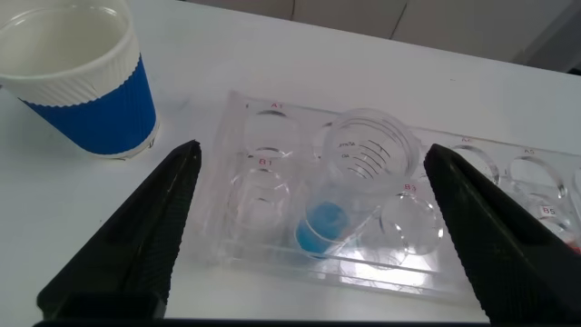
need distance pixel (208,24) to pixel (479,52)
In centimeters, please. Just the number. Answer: 94.8
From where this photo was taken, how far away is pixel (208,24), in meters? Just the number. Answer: 0.293
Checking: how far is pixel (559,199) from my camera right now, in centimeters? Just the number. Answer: 15.5
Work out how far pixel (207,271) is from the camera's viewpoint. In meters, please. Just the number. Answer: 0.185
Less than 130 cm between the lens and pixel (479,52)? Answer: Yes.
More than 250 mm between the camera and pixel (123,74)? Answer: No.
